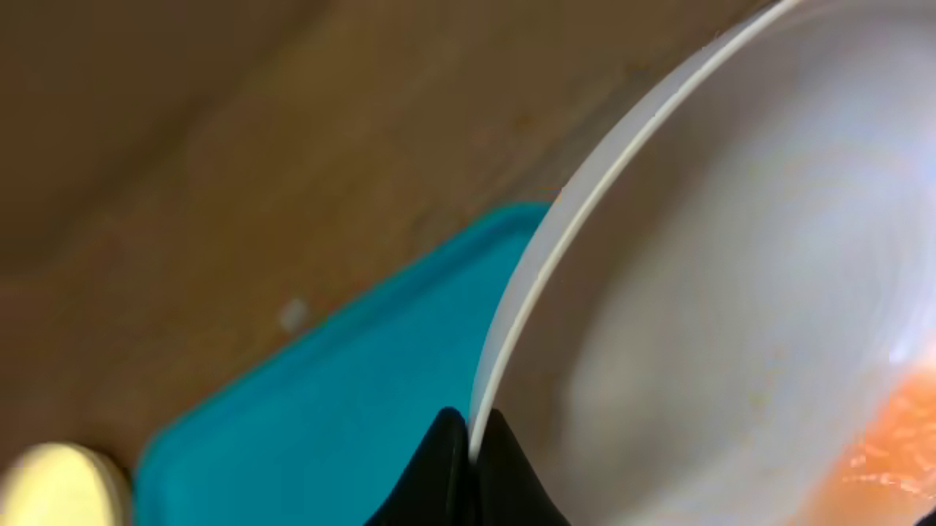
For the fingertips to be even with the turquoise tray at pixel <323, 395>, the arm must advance 197 millimetres.
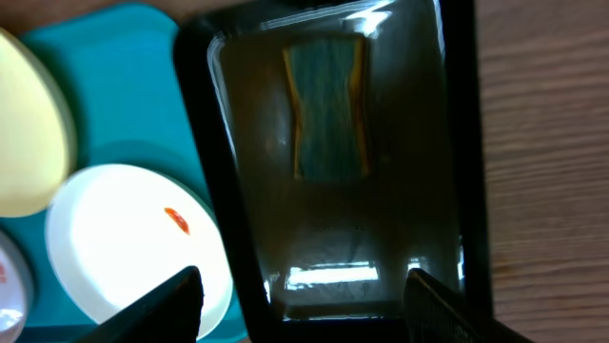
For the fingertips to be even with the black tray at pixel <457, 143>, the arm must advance 141 millimetres.
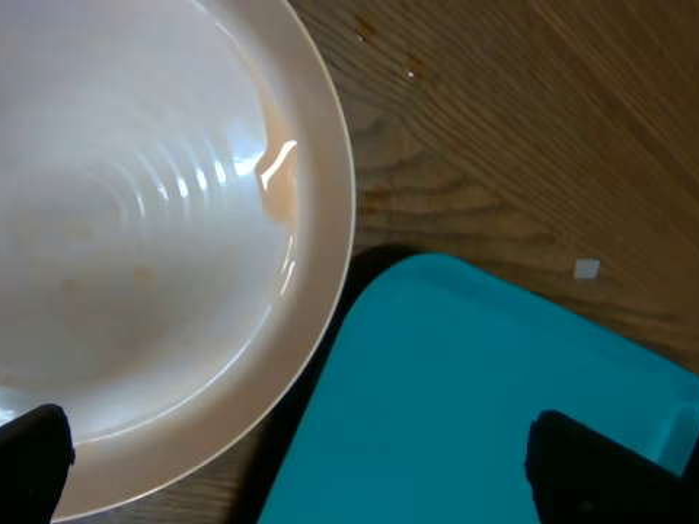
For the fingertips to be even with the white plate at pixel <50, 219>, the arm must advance 76 millimetres.
